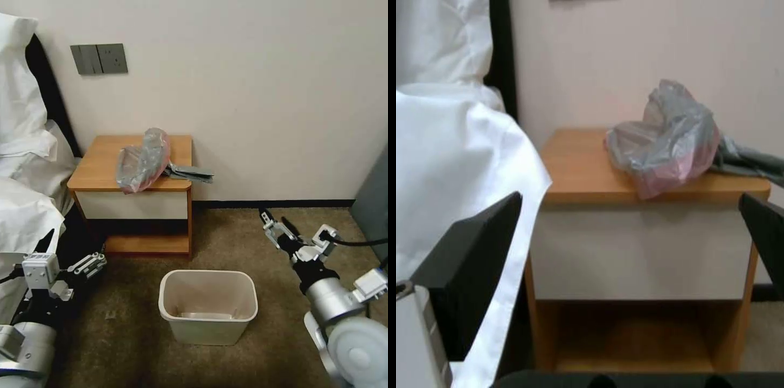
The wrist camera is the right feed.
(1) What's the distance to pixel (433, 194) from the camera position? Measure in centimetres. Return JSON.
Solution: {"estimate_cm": 14.8}
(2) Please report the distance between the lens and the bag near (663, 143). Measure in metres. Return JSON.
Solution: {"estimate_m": 0.322}
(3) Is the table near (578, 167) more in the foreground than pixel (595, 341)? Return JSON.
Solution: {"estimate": true}
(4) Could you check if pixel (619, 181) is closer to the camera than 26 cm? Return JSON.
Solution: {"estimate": false}
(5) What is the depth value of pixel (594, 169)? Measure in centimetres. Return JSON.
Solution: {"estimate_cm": 44.4}
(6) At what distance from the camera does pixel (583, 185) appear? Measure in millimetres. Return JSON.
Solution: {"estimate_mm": 393}
